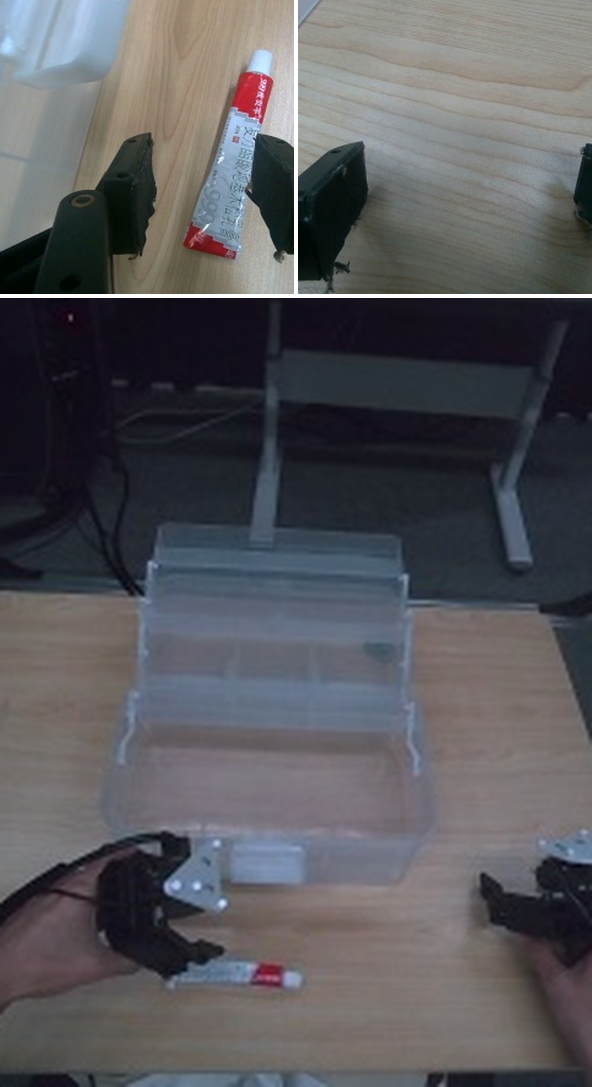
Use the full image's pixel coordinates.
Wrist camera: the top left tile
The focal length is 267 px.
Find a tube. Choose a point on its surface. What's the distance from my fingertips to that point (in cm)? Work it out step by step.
Where the fingertips would meet: at (201, 165), depth ≈ 11.4 cm
Tube: at (229, 175), depth ≈ 15.5 cm
Ahead = object depth - fingertip depth = 15.5 - 11.4 = 4.1 cm
Right of the fingertips ≈ 2.0 cm
Down from the fingertips ≈ 0.9 cm
Total distance = √(ahead² + right² + down²) = √(4.1² + 2.0² + 0.9²) = 4.6 cm
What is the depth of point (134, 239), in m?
0.079
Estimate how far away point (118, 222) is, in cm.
7.8
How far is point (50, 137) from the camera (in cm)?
18.0
